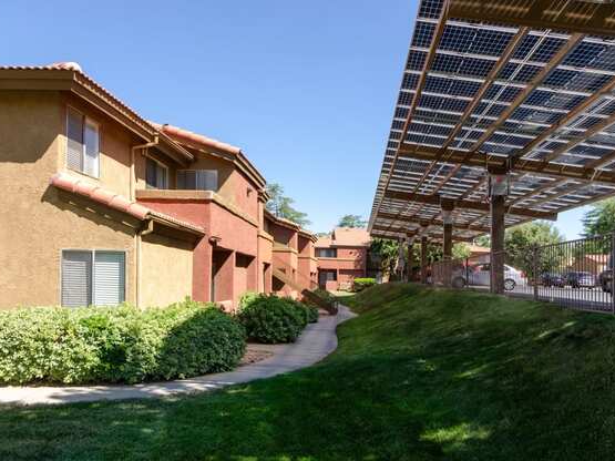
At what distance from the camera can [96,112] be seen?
12530 mm

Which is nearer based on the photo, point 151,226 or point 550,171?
point 151,226

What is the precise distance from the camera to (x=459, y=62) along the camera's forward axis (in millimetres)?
11095

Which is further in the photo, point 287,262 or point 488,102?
point 287,262

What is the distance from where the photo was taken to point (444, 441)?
6219 mm

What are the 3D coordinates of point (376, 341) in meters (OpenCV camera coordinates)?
(2.05, 3.32, 14.50)

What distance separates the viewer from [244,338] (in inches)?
502

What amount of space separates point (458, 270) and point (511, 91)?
1025cm

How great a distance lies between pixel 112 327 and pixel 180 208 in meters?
5.50

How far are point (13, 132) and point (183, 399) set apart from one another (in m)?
7.63

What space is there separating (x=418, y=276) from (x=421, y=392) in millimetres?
37805

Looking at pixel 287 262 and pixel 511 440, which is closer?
pixel 511 440

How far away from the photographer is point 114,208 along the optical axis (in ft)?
36.8

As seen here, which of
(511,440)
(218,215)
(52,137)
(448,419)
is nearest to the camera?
(511,440)

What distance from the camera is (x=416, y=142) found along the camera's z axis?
17117 mm

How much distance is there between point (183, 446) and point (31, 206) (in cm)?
775

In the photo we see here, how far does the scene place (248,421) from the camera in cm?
696

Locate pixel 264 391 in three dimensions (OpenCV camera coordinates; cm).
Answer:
(-76, 286, 871)

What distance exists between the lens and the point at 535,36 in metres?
9.74

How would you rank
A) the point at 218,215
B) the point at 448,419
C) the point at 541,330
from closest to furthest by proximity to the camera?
the point at 448,419, the point at 541,330, the point at 218,215

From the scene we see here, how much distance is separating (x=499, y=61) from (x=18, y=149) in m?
11.1

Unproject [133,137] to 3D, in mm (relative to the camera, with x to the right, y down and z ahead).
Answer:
(-5028, -2680, 14381)

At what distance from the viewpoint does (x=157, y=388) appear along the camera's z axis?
363 inches
